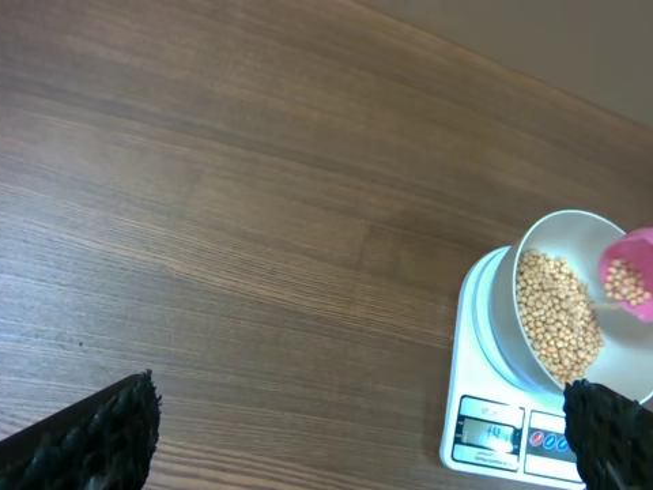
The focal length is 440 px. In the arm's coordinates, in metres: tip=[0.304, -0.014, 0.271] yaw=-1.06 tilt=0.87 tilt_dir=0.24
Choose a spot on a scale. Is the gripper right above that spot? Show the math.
Scale: pixel (502, 441)
Spot straight below the gripper: (261, 411)
Offset right in the image ~ 0.208 m
Offset up in the image ~ -0.023 m
Image right, in the arm's axes = (cos(yaw), sin(yaw)) = (cos(-1.06), sin(-1.06)) = (0.489, -0.872)
Image up, in the arm's axes = (-sin(yaw), cos(yaw)) = (0.872, 0.489)
Move = offset right * image right + offset up * image up = 0.208 * (0.489, -0.872) + (-0.023) * (0.872, 0.489) = (0.082, -0.193) m
Target = tip + move = (0.304, -0.014) + (0.082, -0.193) = (0.386, -0.207) m
Distance to move = sqrt(0.082**2 + (-0.193)**2) = 0.210 m
Lined up (within 0.02 m)? 0.210 >= 0.02, so no
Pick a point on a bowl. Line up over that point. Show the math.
Bowl: pixel (572, 233)
Spot straight below the gripper: (261, 411)
Offset right in the image ~ 0.262 m
Offset up in the image ~ 0.159 m
Image right, in the arm's axes = (cos(yaw), sin(yaw)) = (cos(-1.06), sin(-1.06)) = (0.489, -0.872)
Image up, in the arm's axes = (-sin(yaw), cos(yaw)) = (0.872, 0.489)
Move = offset right * image right + offset up * image up = 0.262 * (0.489, -0.872) + 0.159 * (0.872, 0.489) = (0.267, -0.151) m
Target = tip + move = (0.304, -0.014) + (0.267, -0.151) = (0.571, -0.165) m
Distance to move = sqrt(0.267**2 + (-0.151)**2) = 0.307 m
Lined up already (within 0.02 m)? 0.307 >= 0.02, so no
